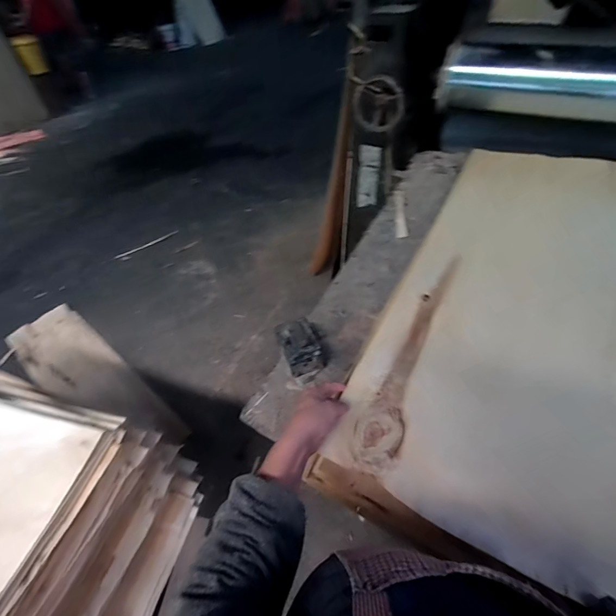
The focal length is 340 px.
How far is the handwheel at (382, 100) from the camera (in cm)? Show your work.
Opposite edges: (378, 74), (378, 133)
True span ≈ 19.0 cm
Span in pixels = 133 - 74 = 59 px
Depth = focal length · true span / span in pixels = 340 · 19.0 / 59 = 109.5 cm
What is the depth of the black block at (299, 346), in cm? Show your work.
Opposite edges: (290, 321), (311, 379)
True span ≈ 13.2 cm
Span in pixels = √((311 - 290)² + (379 - 321)²) = 62 px
Depth = focal length · true span / span in pixels = 340 · 13.2 / 62 = 72.4 cm
